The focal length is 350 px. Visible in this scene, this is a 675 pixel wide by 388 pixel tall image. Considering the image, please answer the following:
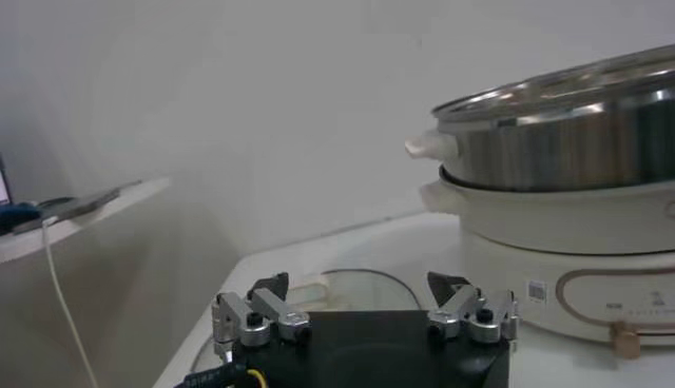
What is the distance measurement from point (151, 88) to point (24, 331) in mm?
703

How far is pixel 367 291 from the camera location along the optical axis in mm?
484

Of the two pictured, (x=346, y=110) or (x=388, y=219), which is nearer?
(x=346, y=110)

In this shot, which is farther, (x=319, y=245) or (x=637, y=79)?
(x=319, y=245)

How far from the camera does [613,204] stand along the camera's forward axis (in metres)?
0.252

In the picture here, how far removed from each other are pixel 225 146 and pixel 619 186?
648 millimetres

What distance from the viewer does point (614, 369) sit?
272 millimetres

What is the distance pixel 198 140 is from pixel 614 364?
719 mm

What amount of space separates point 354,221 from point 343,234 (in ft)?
0.127

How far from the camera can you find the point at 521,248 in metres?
0.313

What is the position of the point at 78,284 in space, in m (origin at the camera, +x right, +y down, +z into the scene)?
(-0.615, 0.200, 0.818)

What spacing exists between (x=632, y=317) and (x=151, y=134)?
79.5 centimetres

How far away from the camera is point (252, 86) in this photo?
0.685 meters

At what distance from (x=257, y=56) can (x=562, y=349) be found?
65.2 cm

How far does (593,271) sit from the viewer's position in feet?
0.895

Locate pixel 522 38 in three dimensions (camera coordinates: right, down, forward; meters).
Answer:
(0.344, -0.299, 0.641)

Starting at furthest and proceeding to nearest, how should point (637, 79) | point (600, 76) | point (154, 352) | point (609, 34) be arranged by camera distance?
point (154, 352) → point (609, 34) → point (600, 76) → point (637, 79)

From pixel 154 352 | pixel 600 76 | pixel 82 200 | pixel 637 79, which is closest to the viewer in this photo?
pixel 637 79

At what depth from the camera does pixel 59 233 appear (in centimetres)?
37.5

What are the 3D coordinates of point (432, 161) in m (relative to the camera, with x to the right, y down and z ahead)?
(0.194, -0.077, 0.708)

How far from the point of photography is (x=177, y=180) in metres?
0.742

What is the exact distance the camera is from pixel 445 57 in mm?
656

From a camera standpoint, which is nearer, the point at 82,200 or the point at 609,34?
the point at 82,200
